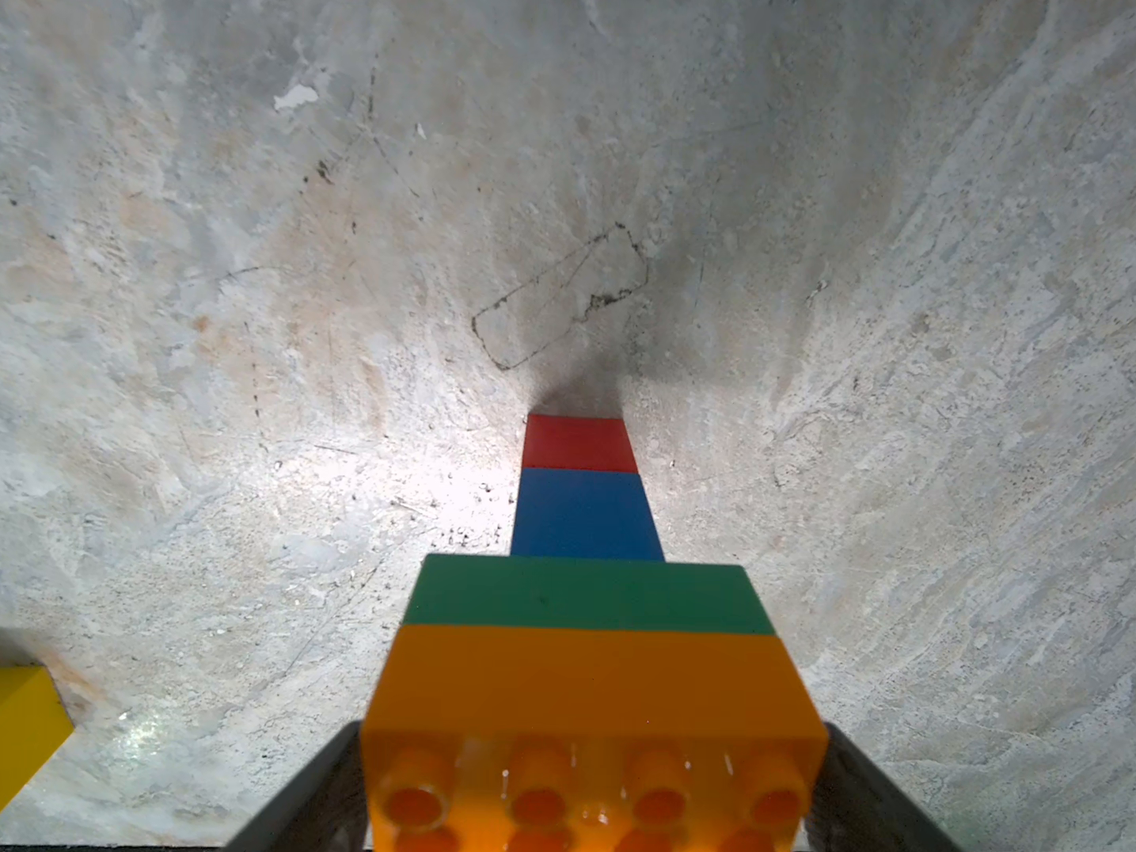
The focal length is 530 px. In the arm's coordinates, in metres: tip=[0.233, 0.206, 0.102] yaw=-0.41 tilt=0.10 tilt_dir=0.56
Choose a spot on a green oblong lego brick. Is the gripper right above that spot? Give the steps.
Green oblong lego brick: pixel (470, 591)
Going straight down, the gripper lands at: (585, 756)
Error right in the image ≈ -0.020 m
Error up in the image ≈ 0.027 m
Image right, in the arm's axes = (cos(yaw), sin(yaw)) = (cos(-0.41), sin(-0.41)) = (0.917, -0.399)
Image up, in the arm's axes = (-sin(yaw), cos(yaw)) = (0.399, 0.917)
Move = error right × image right + error up × image up = -0.020 × (0.917, -0.399) + 0.027 × (0.399, 0.917) = (-0.008, 0.033) m
Target = tip + move = (0.233, 0.206) + (-0.008, 0.033) = (0.225, 0.239) m
Distance to move = √((-0.008)² + 0.033²) = 0.034 m
Lined up (within 0.02 m)? 0.034 ≥ 0.02, so no
